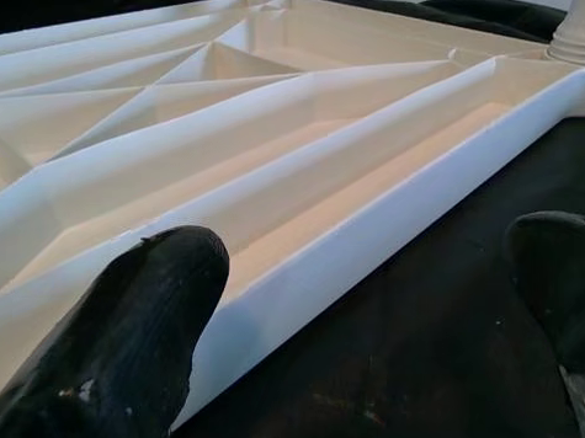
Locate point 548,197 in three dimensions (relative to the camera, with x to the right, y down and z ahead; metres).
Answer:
(0.126, -0.011, 0.236)

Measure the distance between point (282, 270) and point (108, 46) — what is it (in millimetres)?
276

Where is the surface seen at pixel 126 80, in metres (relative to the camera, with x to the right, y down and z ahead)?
(-0.101, -0.085, 0.309)

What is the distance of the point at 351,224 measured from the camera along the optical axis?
0.559ft

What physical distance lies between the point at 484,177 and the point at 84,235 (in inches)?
7.35

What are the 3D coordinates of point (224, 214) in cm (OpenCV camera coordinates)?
(-2.6, -0.2, 19.5)

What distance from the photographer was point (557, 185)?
246 mm

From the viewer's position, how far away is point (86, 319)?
0.067 metres

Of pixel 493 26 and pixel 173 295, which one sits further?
pixel 493 26

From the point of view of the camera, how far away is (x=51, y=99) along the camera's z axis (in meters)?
0.265

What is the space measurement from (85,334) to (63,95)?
236 mm

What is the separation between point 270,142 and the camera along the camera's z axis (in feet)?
0.898

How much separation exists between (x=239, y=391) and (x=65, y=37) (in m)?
0.313

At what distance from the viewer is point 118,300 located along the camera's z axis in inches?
2.75

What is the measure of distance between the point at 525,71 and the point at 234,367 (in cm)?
26.1

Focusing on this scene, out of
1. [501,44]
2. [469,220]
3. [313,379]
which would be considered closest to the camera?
[313,379]

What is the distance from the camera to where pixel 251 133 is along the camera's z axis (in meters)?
0.267

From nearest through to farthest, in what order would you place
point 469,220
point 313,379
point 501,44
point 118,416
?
point 118,416 → point 313,379 → point 469,220 → point 501,44

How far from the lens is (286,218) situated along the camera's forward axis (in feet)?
0.712

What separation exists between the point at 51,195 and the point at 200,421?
0.117 metres

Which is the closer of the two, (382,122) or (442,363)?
(442,363)

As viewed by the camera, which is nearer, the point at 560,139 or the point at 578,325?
the point at 578,325

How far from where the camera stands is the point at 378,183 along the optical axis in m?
0.243
